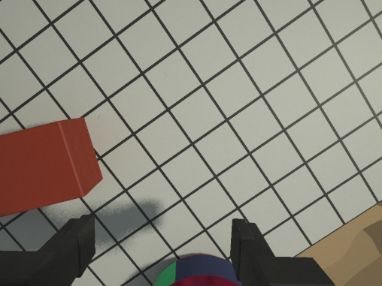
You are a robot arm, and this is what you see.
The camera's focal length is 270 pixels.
How much space is there between your fingertips and the block seen at x=21, y=172? Reply in plain English.
Around 9.4 cm to the block seen at x=21, y=172.
